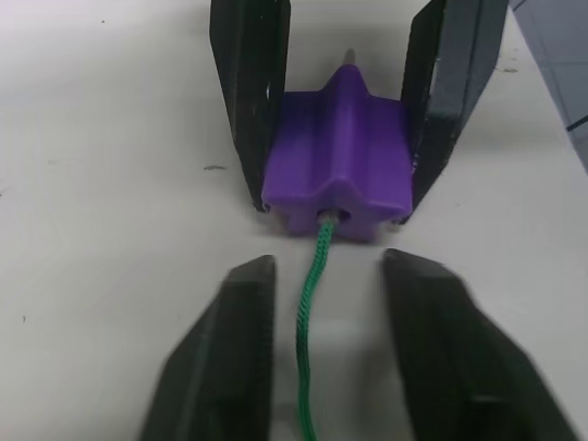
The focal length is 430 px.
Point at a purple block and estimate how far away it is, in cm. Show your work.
Position in the image: (339, 157)
Edges: (274, 144), (410, 157)
Span in the image = sqrt((410 - 274)^2 + (157 - 144)^2) = 137 px
True span: about 3.0 cm
Distance = focal length * true span / span in the image = 430 * 3.0 / 137 = 9.4 cm
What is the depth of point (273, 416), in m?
0.086
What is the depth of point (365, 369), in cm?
9.0
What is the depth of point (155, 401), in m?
0.061
